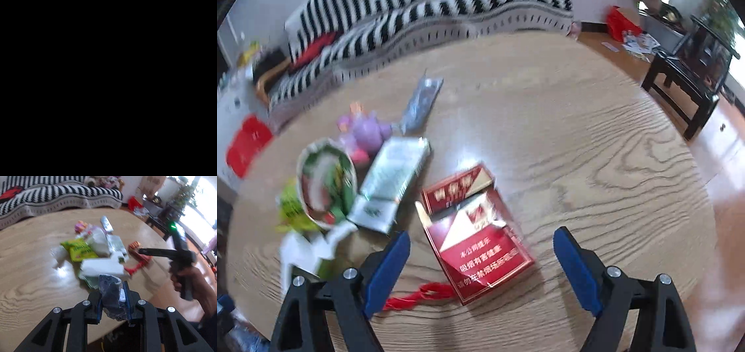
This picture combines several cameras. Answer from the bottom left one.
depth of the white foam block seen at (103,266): 21.8 cm.
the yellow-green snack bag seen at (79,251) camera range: 23.9 cm.
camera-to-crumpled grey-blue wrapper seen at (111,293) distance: 8.9 cm.
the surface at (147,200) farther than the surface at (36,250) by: 179.9 cm.
